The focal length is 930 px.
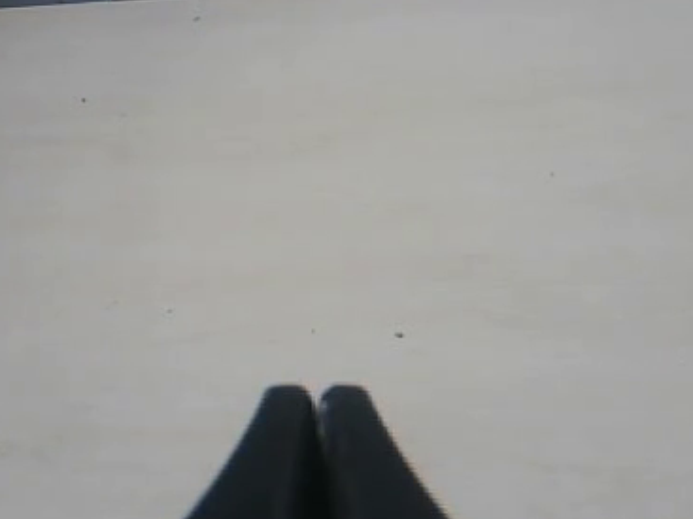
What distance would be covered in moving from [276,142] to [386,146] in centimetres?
5.9

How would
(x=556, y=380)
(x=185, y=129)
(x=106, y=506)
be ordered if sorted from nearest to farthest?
(x=106, y=506) < (x=556, y=380) < (x=185, y=129)

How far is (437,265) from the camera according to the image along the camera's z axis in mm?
403

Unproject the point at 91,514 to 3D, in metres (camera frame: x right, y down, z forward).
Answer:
(-0.086, 0.086, 0.317)

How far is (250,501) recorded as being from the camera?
0.286 ft

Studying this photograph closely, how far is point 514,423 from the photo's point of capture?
0.332 m

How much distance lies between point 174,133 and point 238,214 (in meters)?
0.093

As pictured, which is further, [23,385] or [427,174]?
[427,174]

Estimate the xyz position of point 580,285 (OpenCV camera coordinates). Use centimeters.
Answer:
(9.5, 1.0, 38.4)

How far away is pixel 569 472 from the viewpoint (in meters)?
0.315

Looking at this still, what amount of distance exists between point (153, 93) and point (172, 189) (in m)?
0.109

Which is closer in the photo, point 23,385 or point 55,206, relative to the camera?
point 23,385

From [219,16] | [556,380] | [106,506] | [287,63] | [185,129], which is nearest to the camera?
[106,506]

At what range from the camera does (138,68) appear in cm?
57.9

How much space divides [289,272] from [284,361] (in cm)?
5.4

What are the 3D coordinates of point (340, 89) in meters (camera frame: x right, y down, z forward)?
(-0.003, -0.098, 0.533)

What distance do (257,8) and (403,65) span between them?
0.142 metres

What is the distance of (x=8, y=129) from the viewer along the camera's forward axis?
0.531 meters

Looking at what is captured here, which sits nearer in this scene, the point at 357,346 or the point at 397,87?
the point at 357,346

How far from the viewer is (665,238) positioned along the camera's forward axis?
40.3cm

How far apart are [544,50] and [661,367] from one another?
258mm

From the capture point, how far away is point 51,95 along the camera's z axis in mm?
560

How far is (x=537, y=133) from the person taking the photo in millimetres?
478
